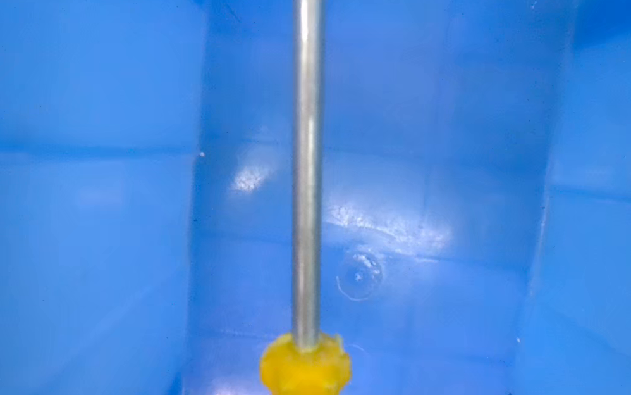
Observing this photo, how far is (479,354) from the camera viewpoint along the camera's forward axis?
0.16 metres

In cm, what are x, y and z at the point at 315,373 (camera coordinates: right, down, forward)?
(0.0, 3.0, 7.7)

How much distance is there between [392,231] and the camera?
0.502 ft

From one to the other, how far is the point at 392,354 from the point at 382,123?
7.9 cm

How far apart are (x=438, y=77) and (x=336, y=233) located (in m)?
0.06

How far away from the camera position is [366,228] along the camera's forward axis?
15.2 centimetres

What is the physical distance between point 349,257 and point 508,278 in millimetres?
57

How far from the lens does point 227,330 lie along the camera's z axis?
15.4 cm

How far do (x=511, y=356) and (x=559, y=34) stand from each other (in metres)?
0.11

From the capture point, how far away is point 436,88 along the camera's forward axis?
0.15 metres

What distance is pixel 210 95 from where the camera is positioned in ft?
0.47

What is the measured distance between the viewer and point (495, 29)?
5.81 inches

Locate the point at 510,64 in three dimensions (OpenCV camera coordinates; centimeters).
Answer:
(6.4, -4.1, 14.9)

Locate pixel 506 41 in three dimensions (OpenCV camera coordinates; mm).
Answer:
(62, -48, 148)

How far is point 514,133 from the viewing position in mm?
152

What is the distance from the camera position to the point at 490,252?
0.512ft
